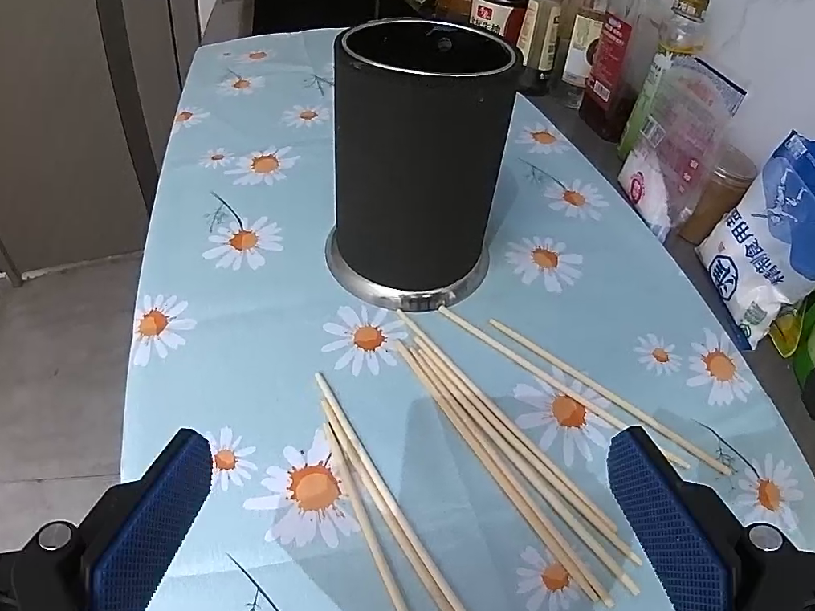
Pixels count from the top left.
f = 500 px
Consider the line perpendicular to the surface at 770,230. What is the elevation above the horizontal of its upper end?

23°

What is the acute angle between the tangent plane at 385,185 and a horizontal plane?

90°

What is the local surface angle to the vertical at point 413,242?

1°

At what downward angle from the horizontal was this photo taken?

49°

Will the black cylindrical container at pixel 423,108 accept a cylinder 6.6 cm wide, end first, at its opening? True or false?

true

